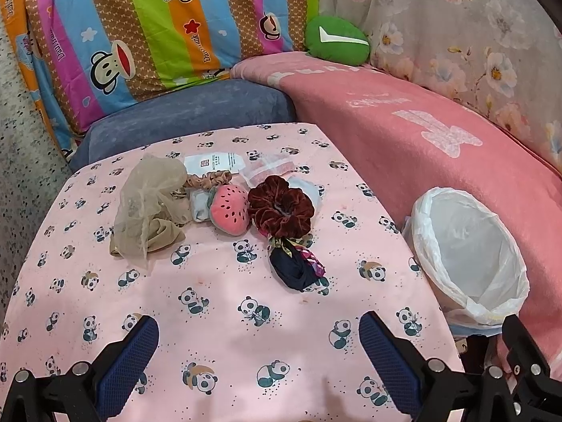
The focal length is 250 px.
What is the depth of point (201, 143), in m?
0.511
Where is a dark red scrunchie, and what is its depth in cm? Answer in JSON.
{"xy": [281, 211], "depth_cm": 29.0}
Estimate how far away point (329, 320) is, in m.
0.245
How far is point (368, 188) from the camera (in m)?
0.381
